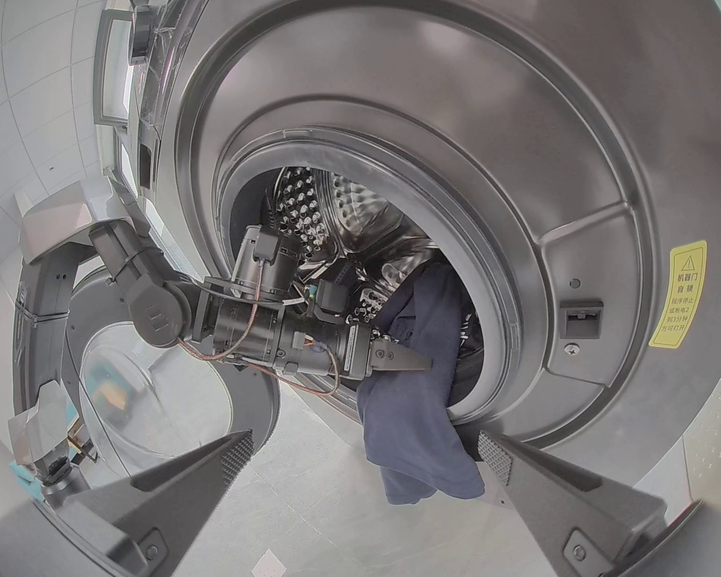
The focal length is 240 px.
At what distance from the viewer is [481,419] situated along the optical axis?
0.192 metres

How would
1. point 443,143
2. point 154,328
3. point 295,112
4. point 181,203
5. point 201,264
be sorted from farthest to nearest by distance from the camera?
point 201,264 → point 181,203 → point 154,328 → point 295,112 → point 443,143

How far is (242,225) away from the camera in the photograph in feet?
0.797

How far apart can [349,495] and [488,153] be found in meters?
0.683

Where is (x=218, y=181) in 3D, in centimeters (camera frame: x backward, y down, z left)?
(-19.9, -10.2, 13.1)

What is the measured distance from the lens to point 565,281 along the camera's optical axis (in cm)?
9.3

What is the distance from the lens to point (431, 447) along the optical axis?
7.89 inches

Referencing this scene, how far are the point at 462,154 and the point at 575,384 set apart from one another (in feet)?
0.490

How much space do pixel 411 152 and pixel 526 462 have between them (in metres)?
0.129

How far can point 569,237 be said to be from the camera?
0.083 meters

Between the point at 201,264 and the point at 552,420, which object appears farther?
the point at 201,264

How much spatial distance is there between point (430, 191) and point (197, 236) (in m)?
0.318

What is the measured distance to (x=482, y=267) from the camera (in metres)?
0.112

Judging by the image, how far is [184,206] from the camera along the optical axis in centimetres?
25.8

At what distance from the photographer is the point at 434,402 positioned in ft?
0.684

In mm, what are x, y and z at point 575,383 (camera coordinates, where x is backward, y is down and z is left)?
(-113, 56, -135)

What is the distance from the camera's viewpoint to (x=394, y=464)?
223mm

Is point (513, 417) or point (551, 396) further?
point (513, 417)

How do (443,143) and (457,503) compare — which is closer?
(443,143)

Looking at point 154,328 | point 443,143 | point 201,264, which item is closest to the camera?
point 443,143

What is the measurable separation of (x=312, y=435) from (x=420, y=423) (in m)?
0.650

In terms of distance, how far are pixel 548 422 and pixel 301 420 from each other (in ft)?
2.742

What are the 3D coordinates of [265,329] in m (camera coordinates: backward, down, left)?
(-0.181, 0.031, 0.074)
